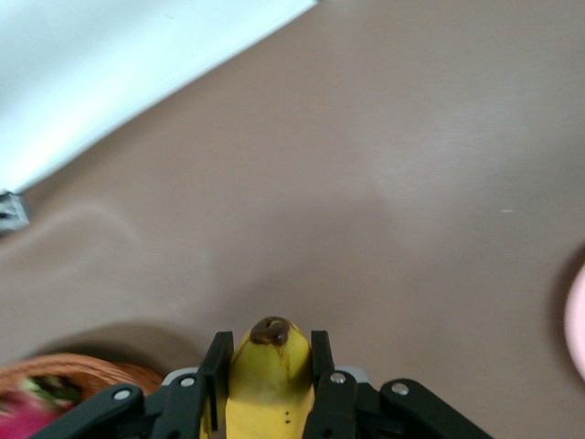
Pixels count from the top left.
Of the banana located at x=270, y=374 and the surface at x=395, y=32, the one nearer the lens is the banana located at x=270, y=374.
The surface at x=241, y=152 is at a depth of 39.0 centimeters.
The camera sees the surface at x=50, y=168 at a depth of 44.3 centimeters.
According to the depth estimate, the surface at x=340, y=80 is 36.5 centimeters from the camera.
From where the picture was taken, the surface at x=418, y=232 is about 35.9 centimeters away.
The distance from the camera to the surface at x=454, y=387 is 36.0 centimeters.
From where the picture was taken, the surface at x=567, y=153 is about 32.8 centimeters away.
